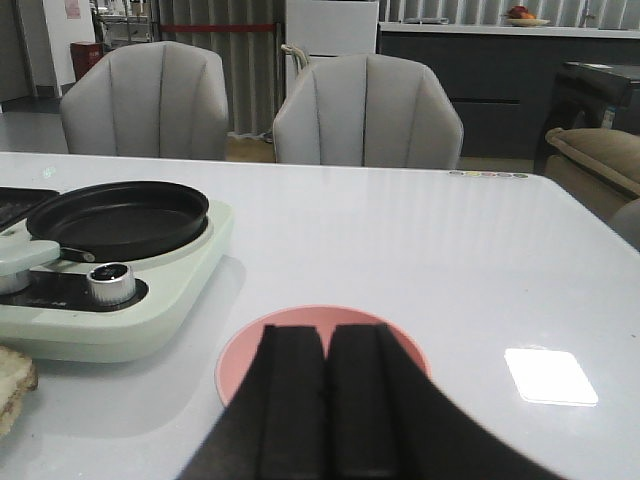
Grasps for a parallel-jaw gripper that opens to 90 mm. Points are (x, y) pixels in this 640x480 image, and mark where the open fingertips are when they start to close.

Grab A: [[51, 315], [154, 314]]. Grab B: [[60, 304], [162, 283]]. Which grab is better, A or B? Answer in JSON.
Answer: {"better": "B", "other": "misses"}

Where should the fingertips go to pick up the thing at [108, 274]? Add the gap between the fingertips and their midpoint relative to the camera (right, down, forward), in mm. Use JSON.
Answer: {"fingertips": [[73, 296], [150, 284]], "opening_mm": 54, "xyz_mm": [-156, 47, 378]}

